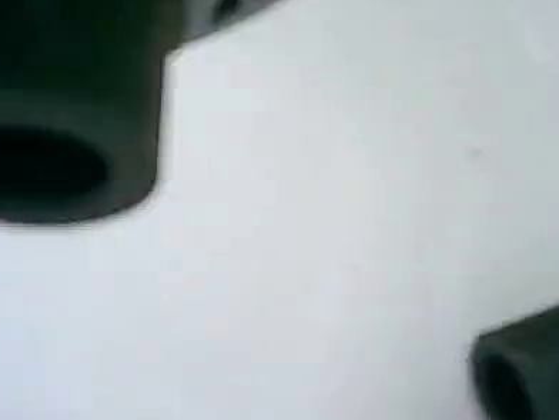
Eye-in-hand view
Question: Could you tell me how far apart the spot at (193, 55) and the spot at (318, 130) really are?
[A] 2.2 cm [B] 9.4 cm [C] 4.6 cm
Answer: [C]

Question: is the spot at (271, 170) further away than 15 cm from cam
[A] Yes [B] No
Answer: [A]

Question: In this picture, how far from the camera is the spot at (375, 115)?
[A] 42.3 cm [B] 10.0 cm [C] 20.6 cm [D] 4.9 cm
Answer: [C]

